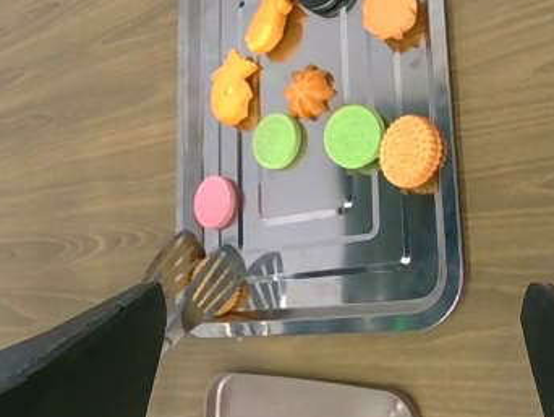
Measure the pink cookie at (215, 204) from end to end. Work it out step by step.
Physical size: about 4.3 cm
Edges: (215, 176), (215, 227)
Size in the image = 227 - 176 = 51 px
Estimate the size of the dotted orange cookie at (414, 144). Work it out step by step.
Physical size: about 4.7 cm
Edges: (400, 187), (423, 118)
Size in the image = sqrt((423 - 400)^2 + (187 - 118)^2) = 73 px
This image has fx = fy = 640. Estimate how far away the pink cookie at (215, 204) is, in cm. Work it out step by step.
Depth = focal length * physical size / size in the image = 640 * 4.3 / 51 = 54.0 cm
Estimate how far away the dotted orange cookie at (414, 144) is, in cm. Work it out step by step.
Depth = focal length * physical size / size in the image = 640 * 4.7 / 73 = 41.2 cm
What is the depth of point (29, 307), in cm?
68.1
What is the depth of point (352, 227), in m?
0.46
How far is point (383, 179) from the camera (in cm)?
44.5
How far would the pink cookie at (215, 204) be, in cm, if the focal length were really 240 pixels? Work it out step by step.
Depth = focal length * physical size / size in the image = 240 * 4.3 / 51 = 20.2 cm
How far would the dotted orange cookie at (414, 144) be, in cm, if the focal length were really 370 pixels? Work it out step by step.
Depth = focal length * physical size / size in the image = 370 * 4.7 / 73 = 23.8 cm
